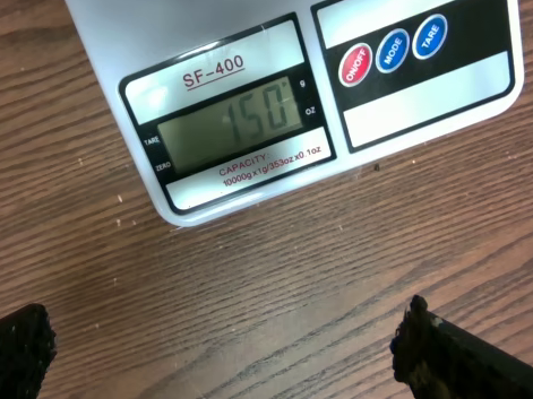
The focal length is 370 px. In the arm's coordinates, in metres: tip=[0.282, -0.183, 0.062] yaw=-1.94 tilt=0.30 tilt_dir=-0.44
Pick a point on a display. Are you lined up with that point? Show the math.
Display: at (214, 132)
Where the gripper would land: (227, 247)
Error right in the image ≈ -0.006 m
Error up in the image ≈ 0.050 m
Image right, in the arm's axes = (cos(yaw), sin(yaw)) = (cos(-1.94), sin(-1.94)) = (-0.361, -0.933)
Image up, in the arm's axes = (-sin(yaw), cos(yaw)) = (0.933, -0.361)
Move = error right · image right + error up · image up = -0.006 · (-0.361, -0.933) + 0.050 · (0.933, -0.361) = (0.049, -0.012) m
New position = tip + move = (0.282, -0.183) + (0.049, -0.012) = (0.331, -0.195) m
Distance to move = √(0.049² + (-0.012)²) = 0.050 m
Lined up (within 0.02 m)? 0.050 ≥ 0.02, so no
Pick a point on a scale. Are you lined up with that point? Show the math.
Scale: at (272, 87)
Where the gripper would land: (227, 247)
Error right in the image ≈ 0.016 m
Error up in the image ≈ 0.067 m
Image right, in the arm's axes = (cos(yaw), sin(yaw)) = (cos(-1.94), sin(-1.94)) = (-0.361, -0.933)
Image up, in the arm's axes = (-sin(yaw), cos(yaw)) = (0.933, -0.361)
Move = error right · image right + error up · image up = 0.016 · (-0.361, -0.933) + 0.067 · (0.933, -0.361) = (0.057, -0.039) m
New position = tip + move = (0.282, -0.183) + (0.057, -0.039) = (0.339, -0.222) m
Distance to move = √(0.057² + (-0.039)²) = 0.069 m
Lined up (within 0.02 m)? 0.069 ≥ 0.02, so no
